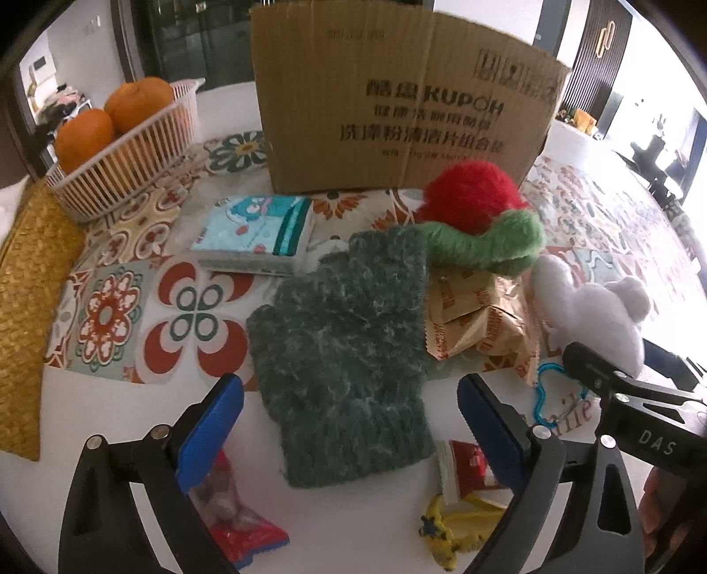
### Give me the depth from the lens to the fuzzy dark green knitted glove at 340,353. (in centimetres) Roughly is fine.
12 cm from the camera.

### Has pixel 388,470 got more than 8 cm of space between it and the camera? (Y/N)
Y.

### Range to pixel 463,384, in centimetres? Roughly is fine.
10 cm from the camera.

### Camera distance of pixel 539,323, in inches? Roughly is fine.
Around 6 in.

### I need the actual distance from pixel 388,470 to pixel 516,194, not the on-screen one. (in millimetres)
It's about 164 mm.

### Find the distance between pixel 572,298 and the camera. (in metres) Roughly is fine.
It's about 0.13 m away.

